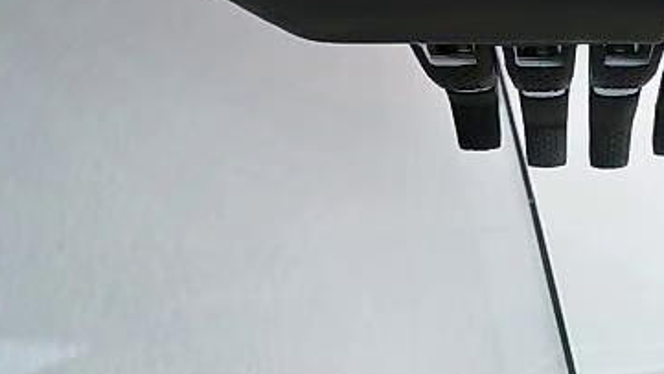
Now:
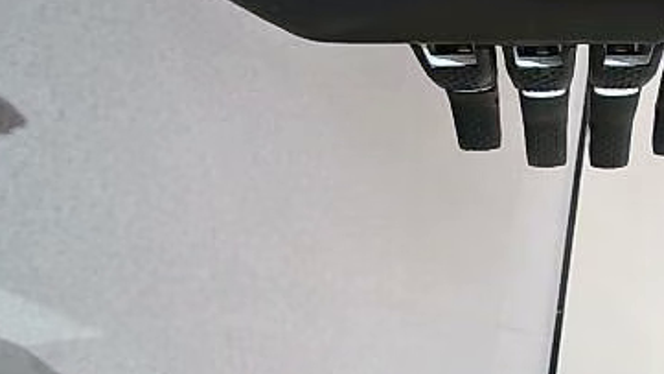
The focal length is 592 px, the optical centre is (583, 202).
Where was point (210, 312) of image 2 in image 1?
[183, 297]
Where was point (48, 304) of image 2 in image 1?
[23, 336]
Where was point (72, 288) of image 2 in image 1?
[38, 315]
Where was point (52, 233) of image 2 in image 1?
out of view
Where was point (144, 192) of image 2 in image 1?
[61, 210]
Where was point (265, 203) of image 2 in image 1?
[189, 184]
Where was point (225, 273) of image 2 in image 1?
[180, 259]
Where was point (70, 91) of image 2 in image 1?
out of view
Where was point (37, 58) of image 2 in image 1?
out of view
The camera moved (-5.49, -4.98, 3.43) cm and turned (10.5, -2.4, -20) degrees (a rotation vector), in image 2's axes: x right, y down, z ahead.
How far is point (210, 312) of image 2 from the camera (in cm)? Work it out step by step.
In image 1: (183, 297)
Lens distortion: small
Without the rotation = (183, 297) rotated by (-10.5, 2.4, 20) degrees = (182, 265)
Parallax in y = 265 - 312 = -47 px
Pixels from centre = 265 - 202 = 63 px
Depth = (focal length × move down - pixels from centre × move ahead) / parallax = (592 × (-4.98) - 63 × 3.43) / (-47) = (-2948.16 - 216.09) / (-47) = -3164.25 / (-47) = 67.3 cm
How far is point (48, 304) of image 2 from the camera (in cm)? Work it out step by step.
In image 1: (23, 336)
Lens distortion: small
Without the rotation = (23, 336) rotated by (-10.5, 2.4, 20) degrees = (23, 247)
Parallax in y = 247 - 304 = -57 px
Pixels from centre = 247 - 202 = 45 px
Depth = (focal length × move down - pixels from centre × move ahead) / parallax = (592 × (-4.98) - 45 × 3.43) / (-57) = (-2948.16 - 154.35) / (-57) = -3102.51 / (-57) = 54.4 cm
